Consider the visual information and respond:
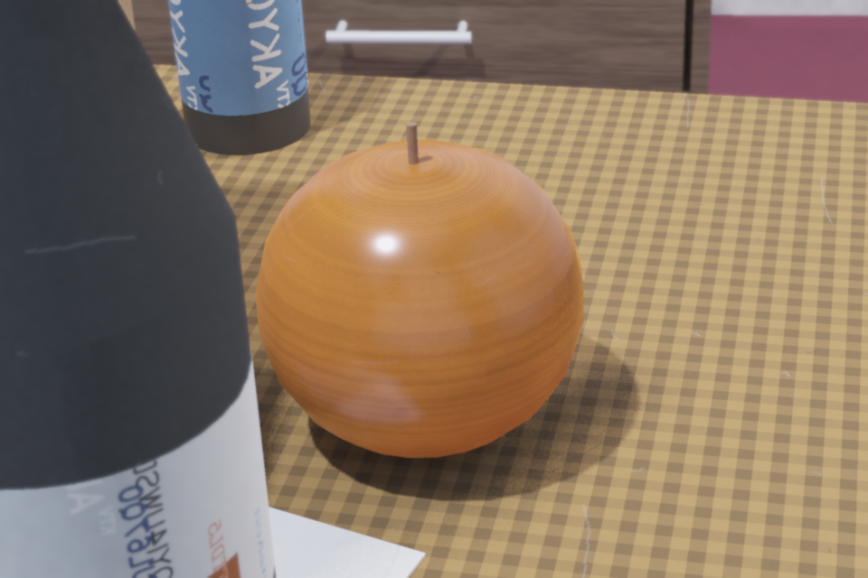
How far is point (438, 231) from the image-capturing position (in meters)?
0.407

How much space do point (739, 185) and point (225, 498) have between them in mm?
333

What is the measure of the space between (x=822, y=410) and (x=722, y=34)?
225.9cm

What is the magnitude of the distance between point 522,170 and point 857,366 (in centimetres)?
15.0

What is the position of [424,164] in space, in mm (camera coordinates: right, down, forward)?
(-2, -30, 423)

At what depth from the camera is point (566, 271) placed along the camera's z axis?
1.389 ft

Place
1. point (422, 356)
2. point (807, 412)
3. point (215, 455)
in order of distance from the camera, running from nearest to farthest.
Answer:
point (215, 455) < point (422, 356) < point (807, 412)

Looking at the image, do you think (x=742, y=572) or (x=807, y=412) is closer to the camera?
(x=742, y=572)

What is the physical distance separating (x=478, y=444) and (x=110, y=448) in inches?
7.57

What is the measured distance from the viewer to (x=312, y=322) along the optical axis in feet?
1.350

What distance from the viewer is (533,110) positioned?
24.56 inches

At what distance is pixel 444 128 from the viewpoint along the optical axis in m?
0.614

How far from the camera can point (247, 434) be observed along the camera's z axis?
10.78 inches

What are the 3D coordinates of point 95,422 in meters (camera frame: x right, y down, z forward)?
(-0.047, 0.019, 0.247)

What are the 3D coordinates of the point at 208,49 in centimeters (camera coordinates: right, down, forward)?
(-7.4, -7.9, 58.4)

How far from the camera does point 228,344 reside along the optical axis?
0.262 metres

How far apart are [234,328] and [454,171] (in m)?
0.165

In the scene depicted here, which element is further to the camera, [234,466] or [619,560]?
[619,560]

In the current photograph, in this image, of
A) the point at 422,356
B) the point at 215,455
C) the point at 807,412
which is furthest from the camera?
the point at 807,412

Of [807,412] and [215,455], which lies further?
[807,412]

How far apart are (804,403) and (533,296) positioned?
0.306ft

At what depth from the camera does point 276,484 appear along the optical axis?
17.39 inches

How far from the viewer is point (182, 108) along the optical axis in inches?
25.08
